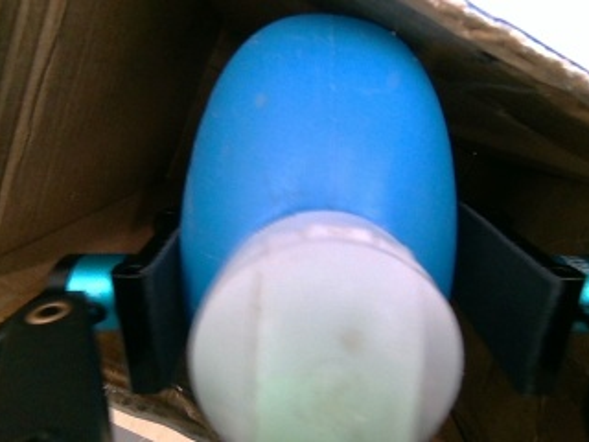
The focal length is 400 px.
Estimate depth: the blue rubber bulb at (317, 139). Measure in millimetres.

70mm.

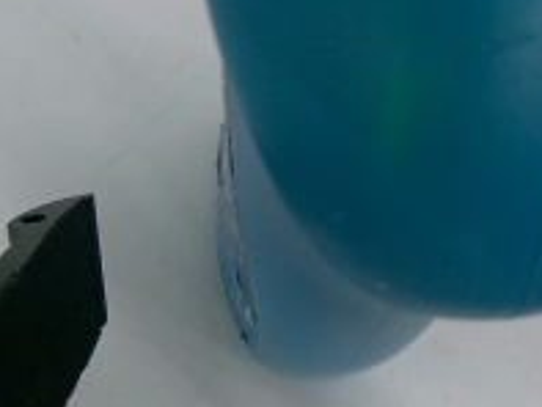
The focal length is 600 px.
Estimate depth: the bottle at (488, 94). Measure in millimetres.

41mm.

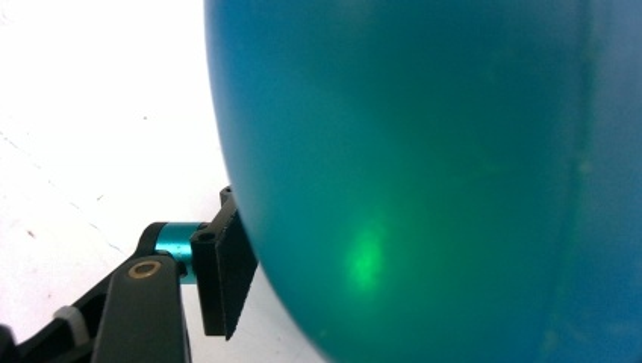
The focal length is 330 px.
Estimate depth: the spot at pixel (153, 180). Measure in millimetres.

200mm.

